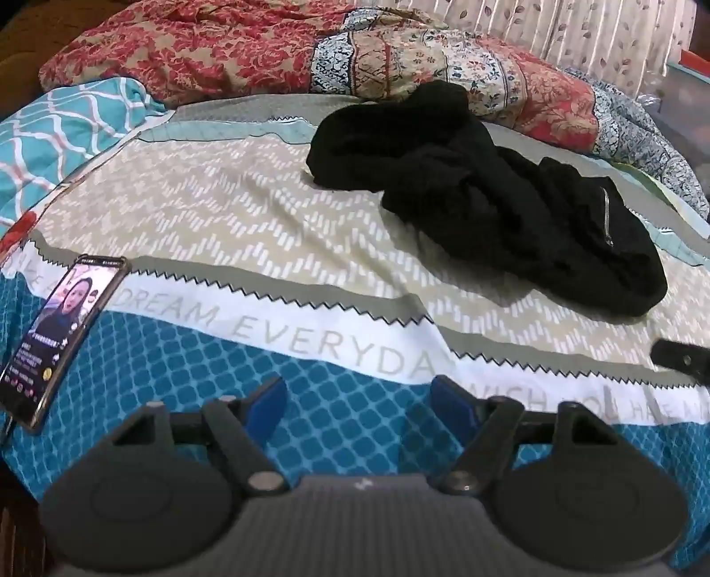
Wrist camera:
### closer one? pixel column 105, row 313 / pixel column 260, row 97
pixel column 105, row 313

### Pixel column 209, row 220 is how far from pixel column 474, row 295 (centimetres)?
21.9 cm

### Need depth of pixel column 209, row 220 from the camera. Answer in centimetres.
24.9 cm

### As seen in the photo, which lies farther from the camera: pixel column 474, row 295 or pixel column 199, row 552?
pixel column 474, row 295

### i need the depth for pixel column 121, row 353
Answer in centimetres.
16.0 cm

